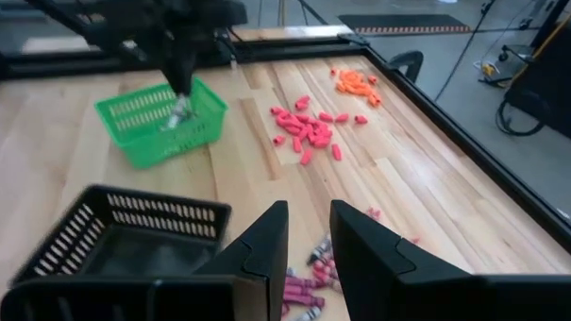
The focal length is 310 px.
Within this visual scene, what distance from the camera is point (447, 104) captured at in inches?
84.95

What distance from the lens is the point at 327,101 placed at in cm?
56.3

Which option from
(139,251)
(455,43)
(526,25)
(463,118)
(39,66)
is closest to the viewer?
(139,251)

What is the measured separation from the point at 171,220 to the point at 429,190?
13.25 inches

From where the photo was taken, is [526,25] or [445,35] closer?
[445,35]

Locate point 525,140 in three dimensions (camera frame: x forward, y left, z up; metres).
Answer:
(1.911, -1.510, 0.128)

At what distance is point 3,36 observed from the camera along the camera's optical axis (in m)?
2.421

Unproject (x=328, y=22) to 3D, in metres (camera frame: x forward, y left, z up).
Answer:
(3.067, -0.438, 1.393)

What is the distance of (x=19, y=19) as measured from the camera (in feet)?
8.746

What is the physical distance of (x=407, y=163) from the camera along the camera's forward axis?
457mm

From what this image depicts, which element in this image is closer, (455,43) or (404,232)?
(404,232)

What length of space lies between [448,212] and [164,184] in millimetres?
369

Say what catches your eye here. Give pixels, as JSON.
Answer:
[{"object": "green tray", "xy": [158, 128]}]

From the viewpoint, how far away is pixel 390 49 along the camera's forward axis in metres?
2.706

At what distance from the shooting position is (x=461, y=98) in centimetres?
223.8

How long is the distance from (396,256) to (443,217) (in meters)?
0.372

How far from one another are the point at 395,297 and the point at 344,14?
3.632 m

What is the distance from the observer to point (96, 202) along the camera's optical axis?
12.47 inches
